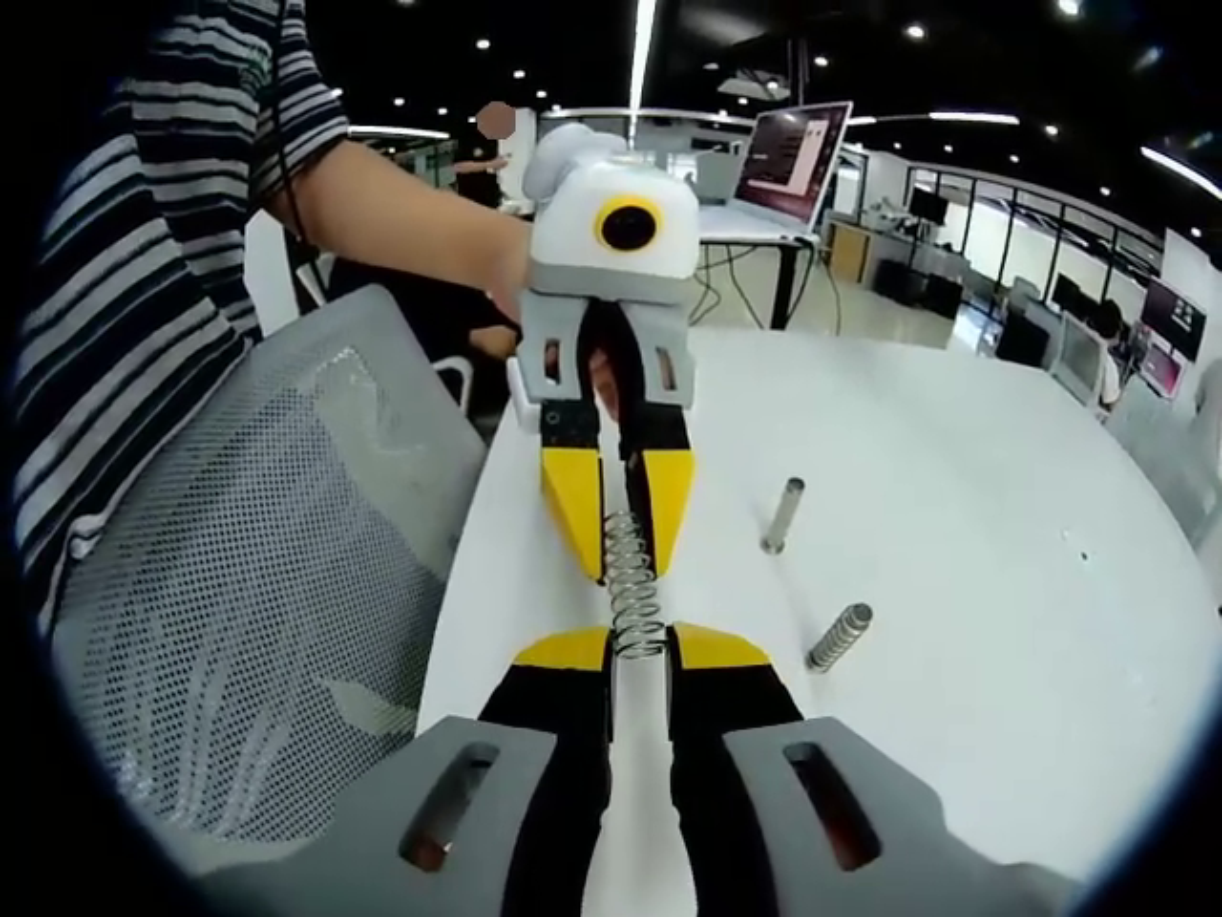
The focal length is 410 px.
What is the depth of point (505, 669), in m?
0.19
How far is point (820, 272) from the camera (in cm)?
414.3
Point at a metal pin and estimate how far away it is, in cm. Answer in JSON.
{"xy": [854, 619], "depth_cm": 15.1}
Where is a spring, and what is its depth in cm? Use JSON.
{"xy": [638, 631], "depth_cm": 12.0}
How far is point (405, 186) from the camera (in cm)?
21.1
